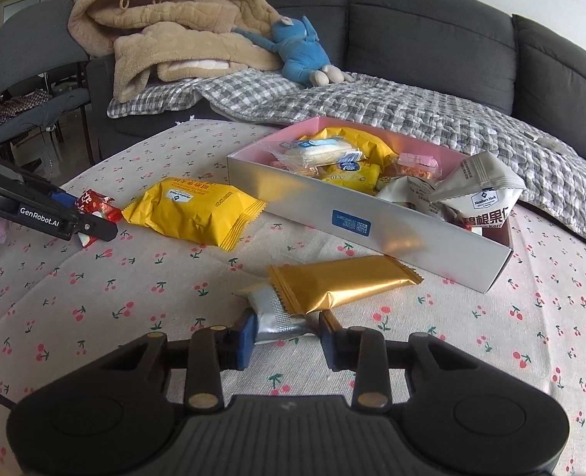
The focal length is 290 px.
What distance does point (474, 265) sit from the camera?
0.594ft

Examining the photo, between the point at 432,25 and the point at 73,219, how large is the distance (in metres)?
0.995

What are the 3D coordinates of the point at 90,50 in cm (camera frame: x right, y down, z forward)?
(-70.0, -67.1, 64.9)

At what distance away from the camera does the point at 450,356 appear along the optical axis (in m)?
0.072

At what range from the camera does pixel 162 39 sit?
22.41 inches

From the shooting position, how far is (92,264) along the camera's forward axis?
8.12 inches

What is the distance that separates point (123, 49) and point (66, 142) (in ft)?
6.040

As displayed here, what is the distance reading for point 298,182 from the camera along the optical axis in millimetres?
227

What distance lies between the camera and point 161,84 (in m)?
0.655

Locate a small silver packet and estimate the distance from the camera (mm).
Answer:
(274, 319), 134 mm

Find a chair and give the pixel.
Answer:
(31, 84)

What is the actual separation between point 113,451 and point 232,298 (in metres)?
0.155

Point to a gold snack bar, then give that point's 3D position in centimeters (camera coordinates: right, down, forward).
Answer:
(339, 287), at (2.7, 2.8, 16.2)

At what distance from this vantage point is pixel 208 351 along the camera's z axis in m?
0.077

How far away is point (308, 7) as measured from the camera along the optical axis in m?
0.796

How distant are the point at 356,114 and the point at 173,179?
1.015 feet

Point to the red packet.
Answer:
(96, 205)

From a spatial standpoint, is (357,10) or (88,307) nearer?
(88,307)

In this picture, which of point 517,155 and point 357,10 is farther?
point 357,10

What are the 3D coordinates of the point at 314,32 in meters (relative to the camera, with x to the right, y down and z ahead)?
(0.070, -0.636, 0.722)

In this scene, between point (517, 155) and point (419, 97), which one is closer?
point (517, 155)
